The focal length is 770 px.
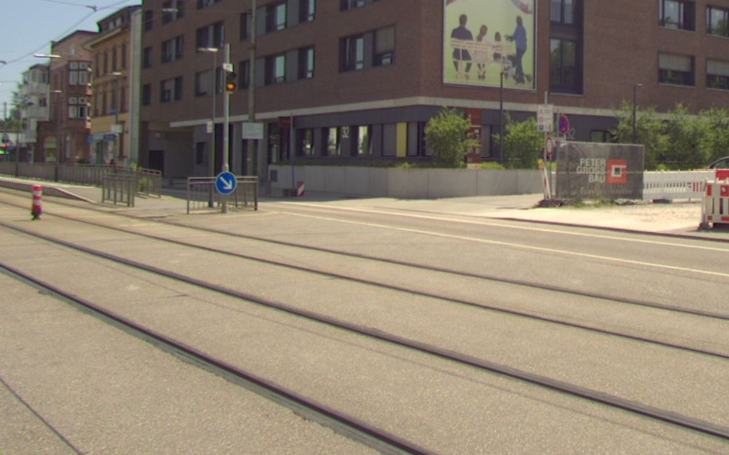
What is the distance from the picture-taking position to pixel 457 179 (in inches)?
1198

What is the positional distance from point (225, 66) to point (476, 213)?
99.1 feet

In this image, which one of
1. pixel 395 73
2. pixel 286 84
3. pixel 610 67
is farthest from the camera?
pixel 286 84

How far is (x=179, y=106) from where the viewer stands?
2236 inches

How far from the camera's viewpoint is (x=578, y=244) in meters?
14.5

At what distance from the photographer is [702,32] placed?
38.8 meters

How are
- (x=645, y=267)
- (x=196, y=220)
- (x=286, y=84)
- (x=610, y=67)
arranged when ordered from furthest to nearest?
(x=286, y=84)
(x=610, y=67)
(x=196, y=220)
(x=645, y=267)

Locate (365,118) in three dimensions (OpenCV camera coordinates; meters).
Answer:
(0.06, -4.85, 35.43)

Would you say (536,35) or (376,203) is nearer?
(376,203)

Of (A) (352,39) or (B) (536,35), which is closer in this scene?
(B) (536,35)

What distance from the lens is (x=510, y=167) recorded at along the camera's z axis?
3142cm

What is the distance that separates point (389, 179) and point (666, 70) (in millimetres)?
17129

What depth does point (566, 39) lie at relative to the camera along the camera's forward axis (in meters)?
35.2

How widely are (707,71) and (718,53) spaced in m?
1.13

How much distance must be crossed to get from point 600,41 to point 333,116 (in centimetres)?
1355

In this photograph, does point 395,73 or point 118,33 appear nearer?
point 395,73

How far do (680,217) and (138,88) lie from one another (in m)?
54.9

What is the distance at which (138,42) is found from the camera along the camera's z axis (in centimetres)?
6644

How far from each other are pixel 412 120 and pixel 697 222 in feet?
50.2

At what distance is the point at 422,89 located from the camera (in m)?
31.6

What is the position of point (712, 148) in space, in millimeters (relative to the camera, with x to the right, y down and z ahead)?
(17885, -3797, 37589)

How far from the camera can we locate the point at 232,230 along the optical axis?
17280mm

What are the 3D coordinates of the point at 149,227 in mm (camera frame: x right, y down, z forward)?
(-4706, -63, 18351)
